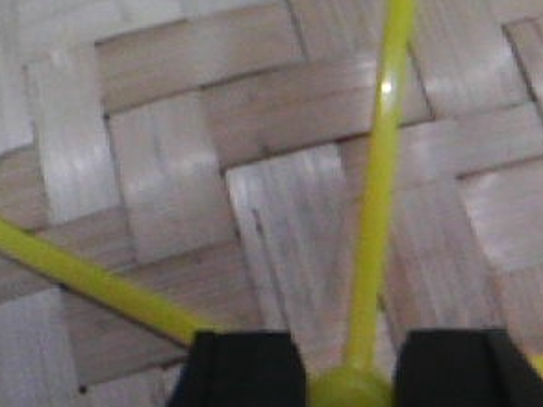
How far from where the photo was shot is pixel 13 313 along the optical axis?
14.7 cm

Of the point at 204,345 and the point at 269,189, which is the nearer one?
the point at 204,345

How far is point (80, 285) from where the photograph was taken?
0.15 metres

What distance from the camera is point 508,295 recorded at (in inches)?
5.43

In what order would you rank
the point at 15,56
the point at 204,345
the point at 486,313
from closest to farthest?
the point at 204,345 < the point at 486,313 < the point at 15,56

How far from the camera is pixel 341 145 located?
0.478 ft

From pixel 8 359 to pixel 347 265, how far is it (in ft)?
0.18

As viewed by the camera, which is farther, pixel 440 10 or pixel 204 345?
pixel 440 10

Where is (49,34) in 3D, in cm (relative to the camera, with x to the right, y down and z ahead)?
(-3.8, -2.9, 16.0)

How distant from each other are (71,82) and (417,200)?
62 millimetres

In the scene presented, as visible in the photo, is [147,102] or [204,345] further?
[147,102]

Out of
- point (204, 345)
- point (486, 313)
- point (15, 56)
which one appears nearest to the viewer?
point (204, 345)

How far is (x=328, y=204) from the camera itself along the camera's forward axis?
0.14 m

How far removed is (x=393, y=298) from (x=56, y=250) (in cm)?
5.3

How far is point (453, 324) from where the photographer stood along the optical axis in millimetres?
136

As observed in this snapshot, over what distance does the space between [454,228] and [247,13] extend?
51 mm

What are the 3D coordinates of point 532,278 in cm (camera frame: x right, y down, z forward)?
(4.0, 1.2, 13.9)

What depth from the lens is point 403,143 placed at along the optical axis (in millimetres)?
145

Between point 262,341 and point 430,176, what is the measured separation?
1.88 inches

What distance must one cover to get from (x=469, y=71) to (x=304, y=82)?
0.03 m

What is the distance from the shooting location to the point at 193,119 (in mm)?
150

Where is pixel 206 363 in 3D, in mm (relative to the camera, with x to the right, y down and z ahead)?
(-7, 18, 106)

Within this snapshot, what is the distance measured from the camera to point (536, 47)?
151 mm
